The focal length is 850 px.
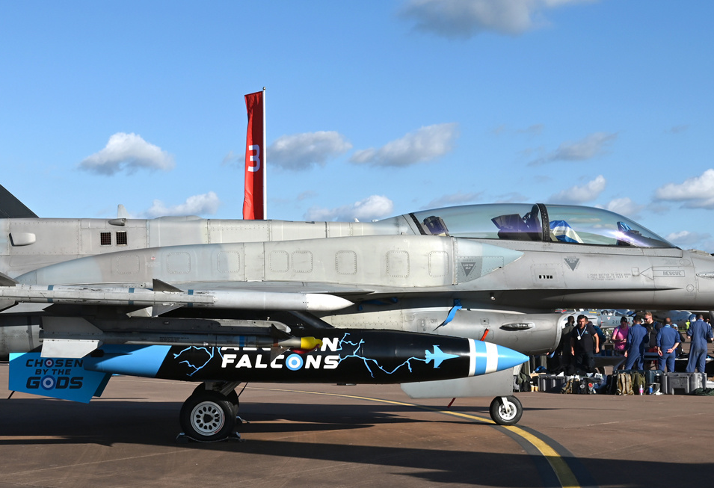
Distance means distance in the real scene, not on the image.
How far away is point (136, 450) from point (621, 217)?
697cm

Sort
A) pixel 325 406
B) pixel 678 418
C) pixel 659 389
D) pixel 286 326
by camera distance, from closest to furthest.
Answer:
pixel 286 326 → pixel 678 418 → pixel 325 406 → pixel 659 389

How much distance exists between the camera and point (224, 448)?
964 cm

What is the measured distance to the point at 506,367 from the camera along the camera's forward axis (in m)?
9.78

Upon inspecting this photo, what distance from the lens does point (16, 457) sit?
29.5 feet

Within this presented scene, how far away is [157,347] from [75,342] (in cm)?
97

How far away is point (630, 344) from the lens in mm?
18679

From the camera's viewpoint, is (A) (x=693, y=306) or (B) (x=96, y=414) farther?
(B) (x=96, y=414)

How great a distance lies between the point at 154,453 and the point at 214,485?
2.22m

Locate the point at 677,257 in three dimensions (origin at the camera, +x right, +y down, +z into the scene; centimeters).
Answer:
(412, 19, 1113)

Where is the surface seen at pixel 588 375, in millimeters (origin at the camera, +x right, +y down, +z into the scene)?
(5199, 2972, 19150)

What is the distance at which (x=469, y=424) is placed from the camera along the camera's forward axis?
470 inches

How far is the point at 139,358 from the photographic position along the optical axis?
9.50 metres

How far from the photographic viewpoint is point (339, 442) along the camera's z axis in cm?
1014

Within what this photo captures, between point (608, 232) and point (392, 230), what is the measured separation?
281cm

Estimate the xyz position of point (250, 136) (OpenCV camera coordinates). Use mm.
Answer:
(-2550, -2561, 20317)

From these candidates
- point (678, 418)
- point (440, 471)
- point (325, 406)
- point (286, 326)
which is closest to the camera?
point (440, 471)

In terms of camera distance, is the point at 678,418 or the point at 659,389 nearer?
the point at 678,418

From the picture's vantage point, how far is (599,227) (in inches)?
444

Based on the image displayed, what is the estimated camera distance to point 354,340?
9.60 metres

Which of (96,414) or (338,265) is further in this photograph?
(96,414)

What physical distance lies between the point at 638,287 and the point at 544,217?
58.0 inches

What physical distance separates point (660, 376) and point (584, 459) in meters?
10.4
